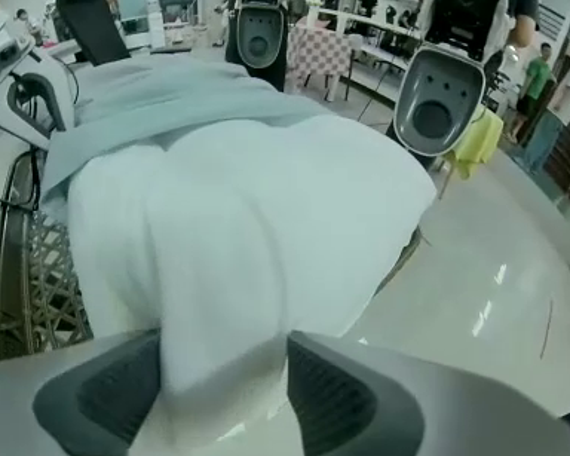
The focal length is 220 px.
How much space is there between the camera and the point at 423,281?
1.19m

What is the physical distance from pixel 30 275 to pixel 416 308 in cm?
139.7

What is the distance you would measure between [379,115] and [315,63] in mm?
1021

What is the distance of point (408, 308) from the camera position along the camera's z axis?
107.3 cm

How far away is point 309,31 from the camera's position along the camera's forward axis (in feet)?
5.60

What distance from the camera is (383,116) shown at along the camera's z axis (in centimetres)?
254.5

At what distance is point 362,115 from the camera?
242.4 centimetres

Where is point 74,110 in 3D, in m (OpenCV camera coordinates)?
(-0.221, -0.133, 0.157)

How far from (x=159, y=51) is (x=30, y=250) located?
4.488 feet

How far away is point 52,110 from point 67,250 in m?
0.19

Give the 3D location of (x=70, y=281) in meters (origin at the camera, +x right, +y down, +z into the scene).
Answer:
(-0.268, 0.073, 0.197)

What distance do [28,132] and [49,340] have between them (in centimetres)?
23.7

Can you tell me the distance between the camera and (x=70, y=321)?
0.17 metres

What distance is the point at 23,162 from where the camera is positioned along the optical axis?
0.27m

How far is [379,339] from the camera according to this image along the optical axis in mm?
947

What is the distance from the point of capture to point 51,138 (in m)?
0.14

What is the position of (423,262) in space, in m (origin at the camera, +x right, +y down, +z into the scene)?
(0.817, 0.195, 1.276)
